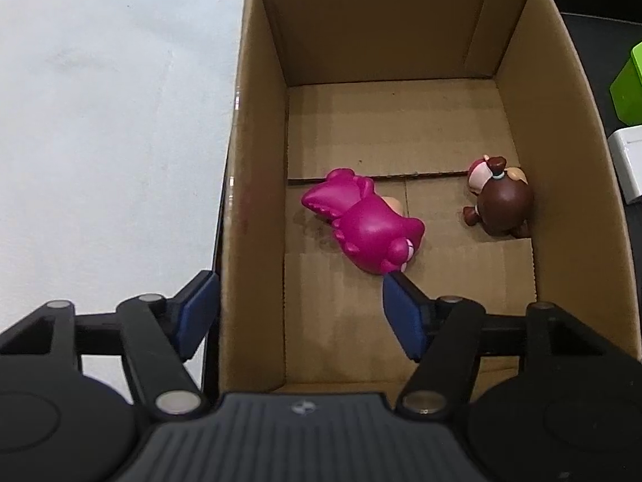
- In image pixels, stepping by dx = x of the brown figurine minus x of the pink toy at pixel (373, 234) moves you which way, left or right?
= right
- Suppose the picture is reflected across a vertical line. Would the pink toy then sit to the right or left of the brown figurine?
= right
